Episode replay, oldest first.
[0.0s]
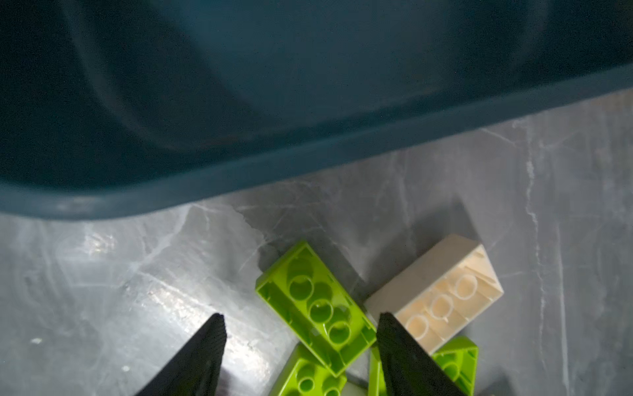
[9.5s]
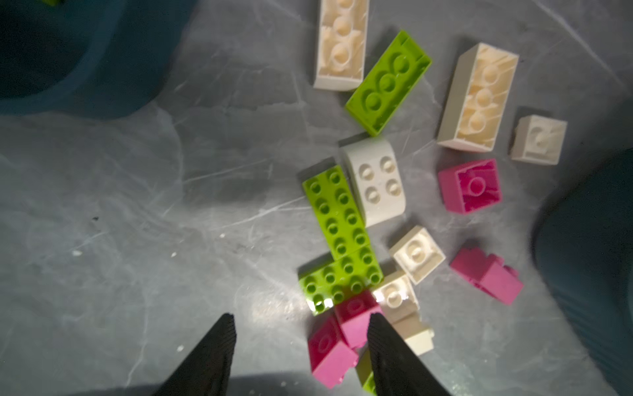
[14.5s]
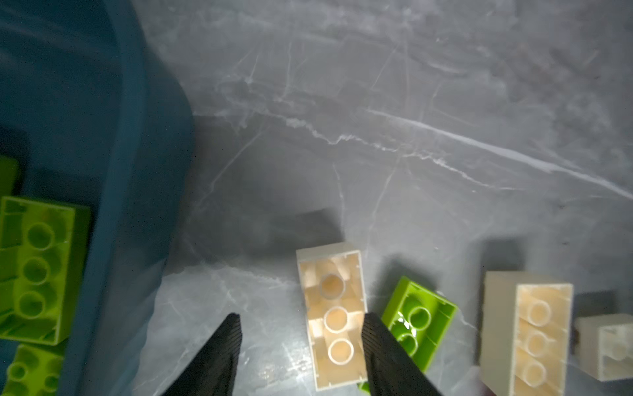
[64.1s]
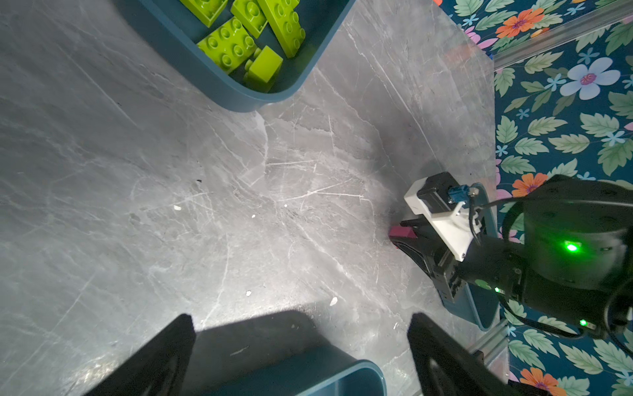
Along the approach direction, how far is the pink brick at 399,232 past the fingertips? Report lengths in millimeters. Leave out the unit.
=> 221
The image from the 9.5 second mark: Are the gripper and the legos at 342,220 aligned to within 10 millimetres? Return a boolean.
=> False
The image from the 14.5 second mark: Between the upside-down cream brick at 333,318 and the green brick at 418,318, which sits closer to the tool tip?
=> upside-down cream brick
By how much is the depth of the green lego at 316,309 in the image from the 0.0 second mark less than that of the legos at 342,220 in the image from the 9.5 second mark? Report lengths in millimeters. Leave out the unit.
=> 57
